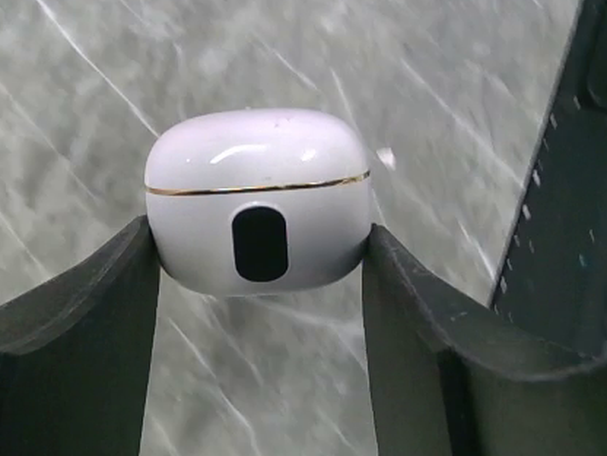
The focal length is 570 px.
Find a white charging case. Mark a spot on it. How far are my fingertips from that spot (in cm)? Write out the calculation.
Where the fingertips would meet: at (267, 237), depth ≈ 14.9 cm
White charging case: at (257, 193), depth ≈ 12.5 cm
Forward = object depth − fingertip depth = 12.5 − 14.9 = -2.4 cm
Right of the fingertips ≈ -0.1 cm
Down from the fingertips ≈ -1.2 cm
Distance = √(forward² + right² + down²) = √((-2.4)² + (-0.1)² + (-1.2)²) = 2.7 cm
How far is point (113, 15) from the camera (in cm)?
28.9
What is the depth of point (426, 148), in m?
0.29
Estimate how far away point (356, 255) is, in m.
0.14
